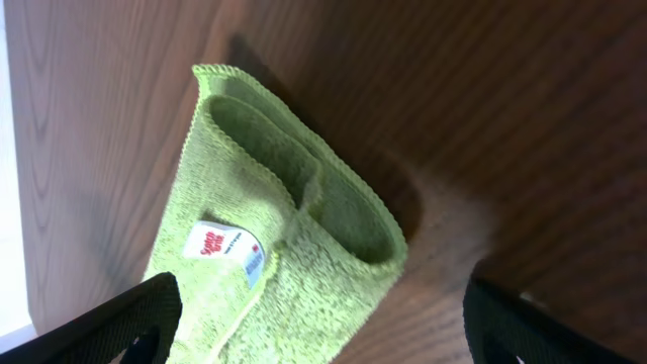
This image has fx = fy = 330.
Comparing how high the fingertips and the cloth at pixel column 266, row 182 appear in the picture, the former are lower.
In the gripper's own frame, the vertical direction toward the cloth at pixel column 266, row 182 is up.
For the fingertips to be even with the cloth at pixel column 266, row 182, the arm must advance 21 millimetres.
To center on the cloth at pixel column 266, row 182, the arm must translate left.
